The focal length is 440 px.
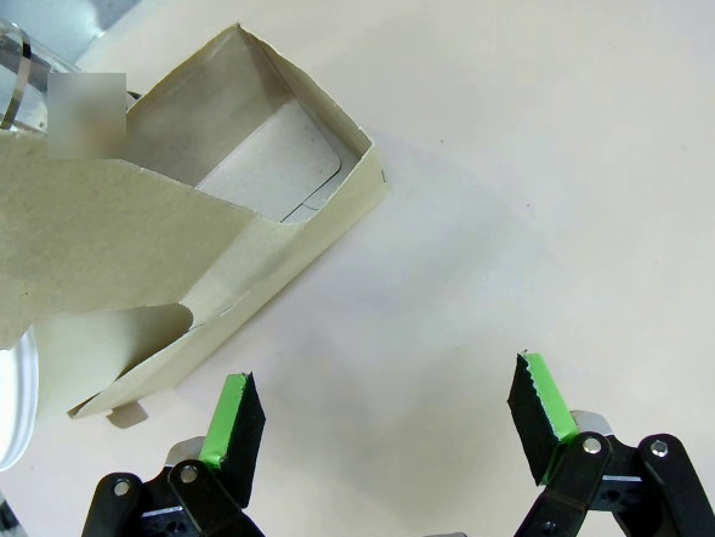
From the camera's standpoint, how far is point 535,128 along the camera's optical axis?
0.231 m

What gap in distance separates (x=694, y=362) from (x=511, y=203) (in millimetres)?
155

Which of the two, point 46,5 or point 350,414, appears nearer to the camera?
point 350,414

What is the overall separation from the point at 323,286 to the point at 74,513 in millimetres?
280

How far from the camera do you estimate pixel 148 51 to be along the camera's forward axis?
27.2 centimetres

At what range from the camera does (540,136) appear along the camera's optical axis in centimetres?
23.1

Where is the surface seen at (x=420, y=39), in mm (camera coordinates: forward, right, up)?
(244, 39, 141)

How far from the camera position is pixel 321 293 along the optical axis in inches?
9.58

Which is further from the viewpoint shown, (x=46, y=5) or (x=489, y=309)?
(x=46, y=5)

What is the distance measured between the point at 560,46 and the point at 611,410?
0.222 m

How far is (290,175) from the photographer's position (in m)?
0.250

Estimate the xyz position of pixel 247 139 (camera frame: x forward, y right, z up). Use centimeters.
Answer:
(25.5, -6.7, 7.9)

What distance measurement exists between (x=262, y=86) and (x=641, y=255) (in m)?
0.237

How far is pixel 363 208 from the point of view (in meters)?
0.230

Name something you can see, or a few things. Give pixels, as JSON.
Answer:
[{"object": "clear jug", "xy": [3, 66]}, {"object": "brown cardboard carrier", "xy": [250, 210]}]

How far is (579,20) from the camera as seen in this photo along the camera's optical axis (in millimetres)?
230

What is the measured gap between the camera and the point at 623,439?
214 mm

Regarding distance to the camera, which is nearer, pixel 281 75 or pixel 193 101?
pixel 193 101
